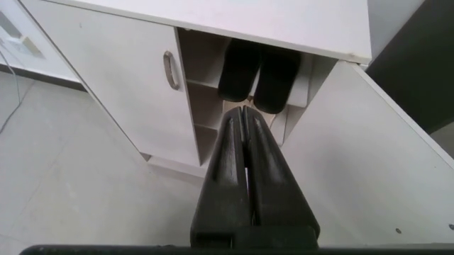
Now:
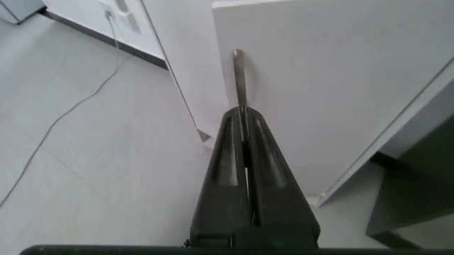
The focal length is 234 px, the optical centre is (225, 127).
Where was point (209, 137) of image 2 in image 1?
[151, 156]
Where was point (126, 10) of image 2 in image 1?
[19, 36]
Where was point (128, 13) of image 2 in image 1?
[23, 39]
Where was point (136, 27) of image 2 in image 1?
[37, 52]
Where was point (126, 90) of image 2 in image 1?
[41, 122]
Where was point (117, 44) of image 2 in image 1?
[12, 70]
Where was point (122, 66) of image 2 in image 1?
[27, 96]
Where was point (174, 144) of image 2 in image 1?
[116, 168]
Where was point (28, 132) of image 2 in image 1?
out of view
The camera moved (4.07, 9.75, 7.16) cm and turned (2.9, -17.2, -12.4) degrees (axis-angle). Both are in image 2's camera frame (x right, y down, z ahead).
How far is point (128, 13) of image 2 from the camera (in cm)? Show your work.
In image 1: (23, 39)
Lens distortion: small
With the camera's turn undone = (23, 39) rotated by (-2.9, 17.2, 12.4) degrees = (142, 38)
Disparity in y = 38 - 13 = 25 px
Pixels from centre = 38 - 127 = -89 px
Depth = (focal length * move down - pixels from centre * move ahead) / disparity = (234 * 9.75 - (-89) * 7.16) / 25 = (2281.5 - (-637.24)) / 25 = 2918.74 / 25 = 116.7 cm
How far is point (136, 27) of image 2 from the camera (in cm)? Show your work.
In image 1: (37, 52)
Lens distortion: small
With the camera's turn undone = (37, 52) rotated by (-2.9, 17.2, 12.4) degrees = (149, 50)
Disparity in y = 50 - 27 = 23 px
Pixels from centre = 50 - 127 = -77 px
Depth = (focal length * move down - pixels from centre * move ahead) / disparity = (234 * 9.75 - (-77) * 7.16) / 23 = (2281.5 - (-551.32)) / 23 = 2832.82 / 23 = 123.2 cm
